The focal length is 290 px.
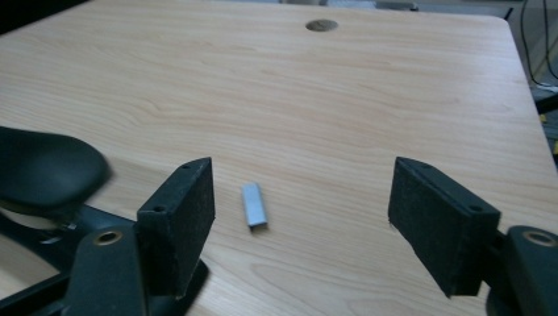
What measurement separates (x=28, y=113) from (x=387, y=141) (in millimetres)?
389

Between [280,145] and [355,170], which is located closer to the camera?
[355,170]

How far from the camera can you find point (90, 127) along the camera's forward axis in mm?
296

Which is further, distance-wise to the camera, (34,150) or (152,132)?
(152,132)

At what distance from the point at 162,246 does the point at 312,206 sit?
0.488 feet

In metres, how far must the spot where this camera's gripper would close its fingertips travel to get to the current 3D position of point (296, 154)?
0.13

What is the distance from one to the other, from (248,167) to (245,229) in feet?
0.19

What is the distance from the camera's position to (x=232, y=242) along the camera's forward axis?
189 millimetres

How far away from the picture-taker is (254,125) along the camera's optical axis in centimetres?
27.5

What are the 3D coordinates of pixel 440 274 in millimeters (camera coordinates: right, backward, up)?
(42, -74, -30)

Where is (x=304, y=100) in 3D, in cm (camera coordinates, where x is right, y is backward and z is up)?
(2.7, -29.8, 5.9)

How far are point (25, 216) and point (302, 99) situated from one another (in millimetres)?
244

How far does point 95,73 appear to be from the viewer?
0.38m

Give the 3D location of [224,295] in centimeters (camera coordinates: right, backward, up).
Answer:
(-3.1, -16.5, -8.0)

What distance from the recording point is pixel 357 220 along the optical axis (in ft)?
0.64

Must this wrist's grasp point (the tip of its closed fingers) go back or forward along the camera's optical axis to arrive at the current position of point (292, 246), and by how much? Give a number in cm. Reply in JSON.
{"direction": "forward", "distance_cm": 7.1}

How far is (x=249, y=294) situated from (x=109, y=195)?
14.1 centimetres

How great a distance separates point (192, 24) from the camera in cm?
48.4

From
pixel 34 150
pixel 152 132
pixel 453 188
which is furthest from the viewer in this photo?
pixel 152 132

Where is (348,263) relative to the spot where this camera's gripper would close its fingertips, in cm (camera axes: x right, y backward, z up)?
(3.3, -6.0, -5.8)

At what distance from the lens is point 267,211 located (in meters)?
0.20

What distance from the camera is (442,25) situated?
406 millimetres

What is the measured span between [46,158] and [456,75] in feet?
1.18

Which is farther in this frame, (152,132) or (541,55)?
(541,55)

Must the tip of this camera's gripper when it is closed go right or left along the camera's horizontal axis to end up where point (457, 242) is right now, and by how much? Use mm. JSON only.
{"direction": "right", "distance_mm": 34}

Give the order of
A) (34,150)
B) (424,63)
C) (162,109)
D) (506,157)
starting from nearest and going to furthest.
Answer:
(34,150) → (506,157) → (162,109) → (424,63)

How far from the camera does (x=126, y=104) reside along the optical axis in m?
0.32
